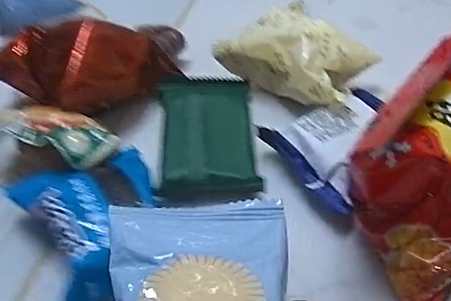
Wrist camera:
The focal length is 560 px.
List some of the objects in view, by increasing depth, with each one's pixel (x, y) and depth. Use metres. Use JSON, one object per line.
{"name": "blue candy wrapper", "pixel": [128, 161], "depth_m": 0.260}
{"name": "blue and white packet", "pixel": [316, 147], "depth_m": 0.267}
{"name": "green snack packet", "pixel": [208, 147], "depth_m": 0.282}

